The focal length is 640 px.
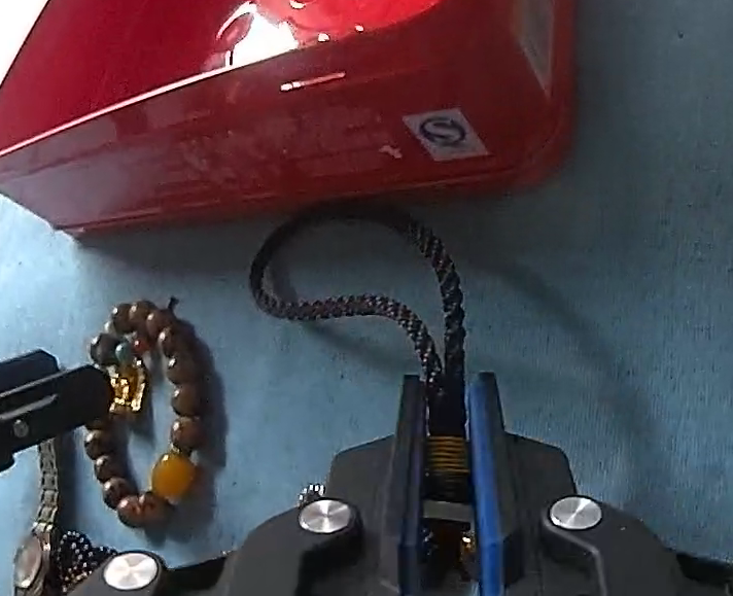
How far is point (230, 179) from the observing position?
0.629 feet

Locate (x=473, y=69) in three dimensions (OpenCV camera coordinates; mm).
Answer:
(22, -48, 126)

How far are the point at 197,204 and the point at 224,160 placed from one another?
39 mm

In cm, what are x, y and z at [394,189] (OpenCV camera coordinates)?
(0.8, -3.1, 17.8)

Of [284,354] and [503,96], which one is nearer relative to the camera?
[503,96]

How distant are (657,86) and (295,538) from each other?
5.89 inches

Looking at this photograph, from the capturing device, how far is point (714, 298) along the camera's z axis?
0.426 feet

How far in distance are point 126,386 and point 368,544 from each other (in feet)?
0.567

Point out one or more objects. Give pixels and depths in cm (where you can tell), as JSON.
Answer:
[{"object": "black cord necklace", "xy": [434, 298]}, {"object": "red tin", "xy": [281, 146], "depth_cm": 16.8}]

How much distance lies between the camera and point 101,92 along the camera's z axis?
0.304 meters

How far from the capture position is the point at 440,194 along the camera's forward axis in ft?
0.576

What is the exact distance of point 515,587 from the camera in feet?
0.212

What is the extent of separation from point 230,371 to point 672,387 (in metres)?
0.134

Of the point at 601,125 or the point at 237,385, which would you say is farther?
the point at 237,385

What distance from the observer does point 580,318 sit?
14.7 cm

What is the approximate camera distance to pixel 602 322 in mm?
143

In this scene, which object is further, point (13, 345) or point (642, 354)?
point (13, 345)

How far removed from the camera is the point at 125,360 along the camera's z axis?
0.226m
